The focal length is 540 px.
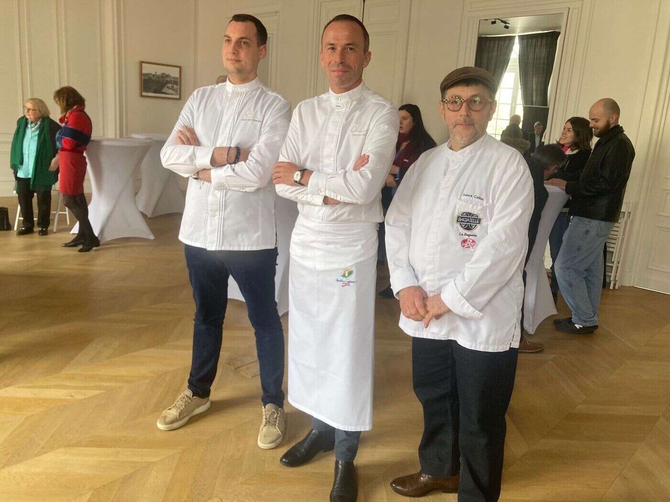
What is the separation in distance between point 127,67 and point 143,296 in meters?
6.81

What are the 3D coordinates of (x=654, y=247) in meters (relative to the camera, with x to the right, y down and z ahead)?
(3.34, -0.04, 5.61)

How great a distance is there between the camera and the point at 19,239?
605 centimetres

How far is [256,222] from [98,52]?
8.72 meters

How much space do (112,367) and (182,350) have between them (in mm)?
429

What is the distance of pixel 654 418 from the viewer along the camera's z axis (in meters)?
2.89

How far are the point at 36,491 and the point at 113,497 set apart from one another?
30 cm

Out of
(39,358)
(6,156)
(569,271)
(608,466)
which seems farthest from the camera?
(6,156)

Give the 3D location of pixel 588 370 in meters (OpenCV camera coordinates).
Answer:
(1.64, 0.77, 3.47)

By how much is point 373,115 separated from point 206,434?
1603mm

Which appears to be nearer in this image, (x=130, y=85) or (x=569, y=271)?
(x=569, y=271)

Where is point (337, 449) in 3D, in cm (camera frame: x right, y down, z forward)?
(1, 79, 215)

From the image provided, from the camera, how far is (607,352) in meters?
3.81

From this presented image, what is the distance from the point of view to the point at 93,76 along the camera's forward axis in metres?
9.40

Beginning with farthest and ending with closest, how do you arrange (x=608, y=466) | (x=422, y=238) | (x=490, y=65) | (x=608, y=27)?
(x=490, y=65) > (x=608, y=27) > (x=608, y=466) > (x=422, y=238)

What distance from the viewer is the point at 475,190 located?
172cm

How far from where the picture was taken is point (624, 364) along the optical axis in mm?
3619

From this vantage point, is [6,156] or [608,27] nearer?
[608,27]

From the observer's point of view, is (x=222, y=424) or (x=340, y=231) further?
(x=222, y=424)

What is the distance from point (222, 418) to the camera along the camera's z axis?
2.62 m

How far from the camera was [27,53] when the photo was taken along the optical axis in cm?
857

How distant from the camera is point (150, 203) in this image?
7605 millimetres

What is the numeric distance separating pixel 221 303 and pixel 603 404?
2193 mm
